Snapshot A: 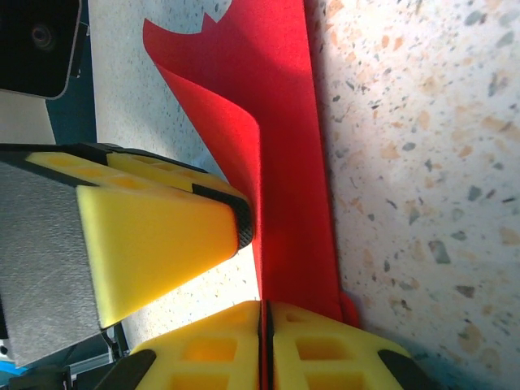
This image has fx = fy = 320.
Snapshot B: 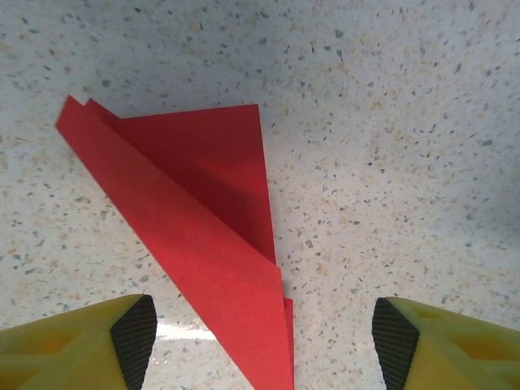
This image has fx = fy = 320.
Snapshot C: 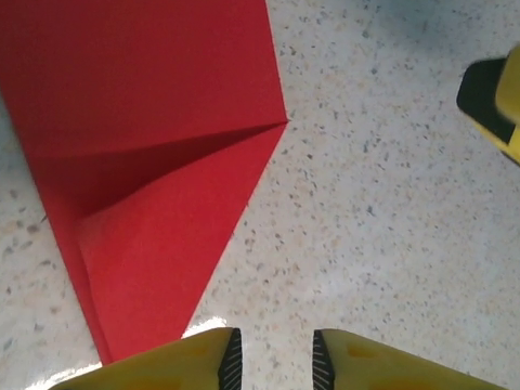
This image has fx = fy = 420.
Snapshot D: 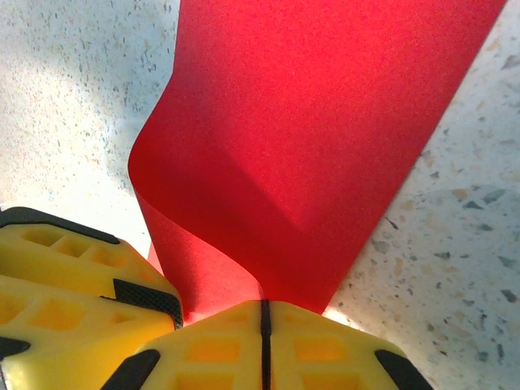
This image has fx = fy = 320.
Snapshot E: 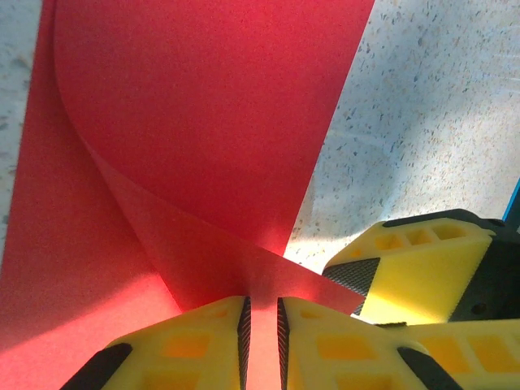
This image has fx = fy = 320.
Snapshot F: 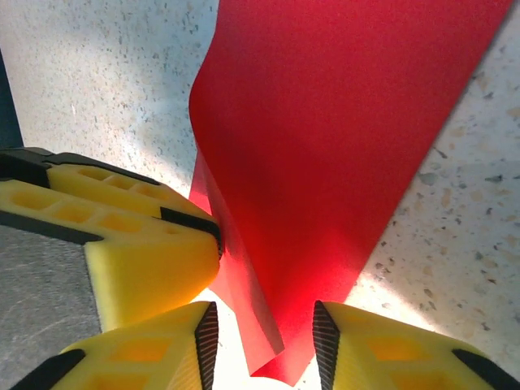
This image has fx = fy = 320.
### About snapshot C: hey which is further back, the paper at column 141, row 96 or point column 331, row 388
The paper at column 141, row 96.

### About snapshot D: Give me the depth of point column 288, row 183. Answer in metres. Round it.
Approx. 0.10 meters.

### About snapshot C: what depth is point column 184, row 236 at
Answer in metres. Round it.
Approx. 0.16 meters.

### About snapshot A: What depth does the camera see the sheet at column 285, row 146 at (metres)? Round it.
Approx. 0.09 meters.

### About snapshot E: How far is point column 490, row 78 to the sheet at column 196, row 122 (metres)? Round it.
Approx. 0.24 meters.

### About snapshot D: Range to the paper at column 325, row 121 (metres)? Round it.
Approx. 0.08 meters.

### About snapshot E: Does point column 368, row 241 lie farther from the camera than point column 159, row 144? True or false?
True.

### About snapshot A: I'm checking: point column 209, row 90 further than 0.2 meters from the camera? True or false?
False.

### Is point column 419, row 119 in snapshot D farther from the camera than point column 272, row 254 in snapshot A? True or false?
False.

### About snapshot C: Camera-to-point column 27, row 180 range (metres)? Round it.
Approx. 0.13 meters.

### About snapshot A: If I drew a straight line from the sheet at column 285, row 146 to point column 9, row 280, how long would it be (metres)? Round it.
Approx. 0.08 meters.

